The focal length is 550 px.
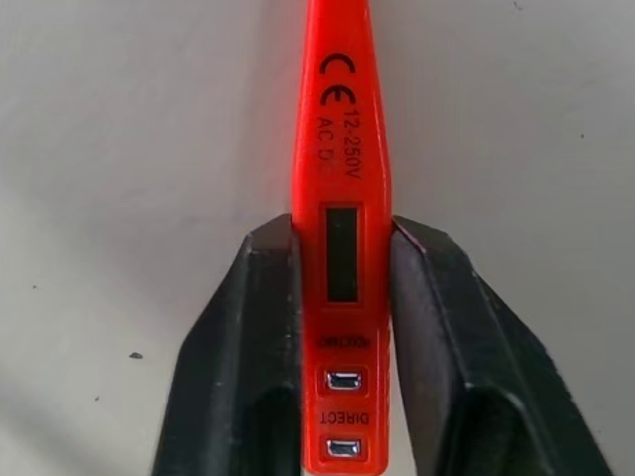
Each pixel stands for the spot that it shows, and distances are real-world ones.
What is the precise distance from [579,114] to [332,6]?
1.94 inches

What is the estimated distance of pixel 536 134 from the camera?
3.90 inches

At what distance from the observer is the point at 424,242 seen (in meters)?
0.083

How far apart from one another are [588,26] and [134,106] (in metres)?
0.081

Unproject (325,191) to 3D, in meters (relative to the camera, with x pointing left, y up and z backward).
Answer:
(-0.001, 0.008, -0.090)

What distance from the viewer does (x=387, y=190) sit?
3.57 inches

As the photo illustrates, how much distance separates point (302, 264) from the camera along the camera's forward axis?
92 mm

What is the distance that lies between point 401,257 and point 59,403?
8.4 cm

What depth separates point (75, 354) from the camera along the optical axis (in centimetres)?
11.4

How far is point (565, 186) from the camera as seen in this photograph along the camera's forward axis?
0.337ft

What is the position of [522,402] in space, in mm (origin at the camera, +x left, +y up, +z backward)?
(-23, -18, -63)

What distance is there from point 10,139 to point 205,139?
0.036m

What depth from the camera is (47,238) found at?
4.09 inches

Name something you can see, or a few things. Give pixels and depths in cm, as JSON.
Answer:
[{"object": "slim orange voltage tester", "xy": [342, 205], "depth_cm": 9.0}]

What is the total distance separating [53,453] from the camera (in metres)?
0.125

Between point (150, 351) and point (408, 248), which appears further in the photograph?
point (150, 351)
